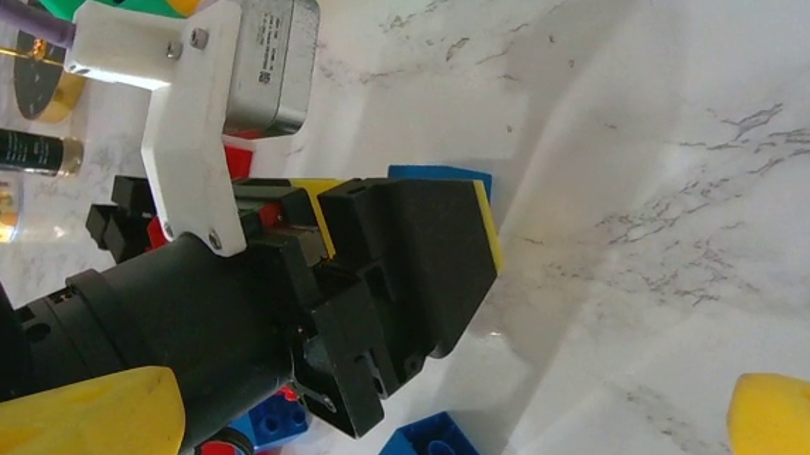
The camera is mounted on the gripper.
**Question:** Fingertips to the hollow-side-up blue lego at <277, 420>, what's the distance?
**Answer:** Roughly 8.7 inches.

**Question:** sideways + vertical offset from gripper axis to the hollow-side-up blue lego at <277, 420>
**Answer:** Left: 3.5 inches, down: 6.0 inches.

